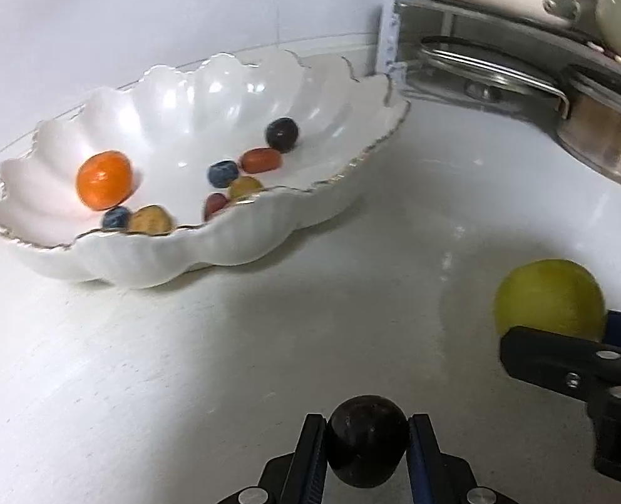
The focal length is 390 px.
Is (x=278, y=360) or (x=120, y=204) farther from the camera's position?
(x=120, y=204)

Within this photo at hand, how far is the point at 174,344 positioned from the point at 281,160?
15.6cm

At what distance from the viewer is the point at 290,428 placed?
0.476ft

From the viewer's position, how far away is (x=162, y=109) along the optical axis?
0.328m

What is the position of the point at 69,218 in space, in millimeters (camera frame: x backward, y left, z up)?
(-240, 175, 33)

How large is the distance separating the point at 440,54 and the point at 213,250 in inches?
13.18

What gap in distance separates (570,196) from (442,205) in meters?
0.138

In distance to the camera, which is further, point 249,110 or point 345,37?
point 345,37

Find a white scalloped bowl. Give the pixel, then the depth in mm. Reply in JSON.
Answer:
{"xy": [257, 242], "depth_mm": 174}

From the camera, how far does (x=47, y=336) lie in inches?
7.33

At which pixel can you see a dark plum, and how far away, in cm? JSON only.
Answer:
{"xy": [367, 445], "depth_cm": 9.9}

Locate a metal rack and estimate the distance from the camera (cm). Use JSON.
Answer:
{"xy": [569, 27], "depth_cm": 30.8}

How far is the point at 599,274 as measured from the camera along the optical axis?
0.210 meters

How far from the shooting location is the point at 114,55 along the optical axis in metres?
0.303

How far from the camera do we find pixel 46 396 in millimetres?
157

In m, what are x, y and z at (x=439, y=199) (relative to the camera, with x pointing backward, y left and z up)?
(-0.265, -0.091, 0.040)

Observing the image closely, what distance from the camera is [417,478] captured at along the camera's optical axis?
0.085 meters

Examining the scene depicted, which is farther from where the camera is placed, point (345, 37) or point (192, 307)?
point (345, 37)

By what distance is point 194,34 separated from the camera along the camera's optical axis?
34.4cm

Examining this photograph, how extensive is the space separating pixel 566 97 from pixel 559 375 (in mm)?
377
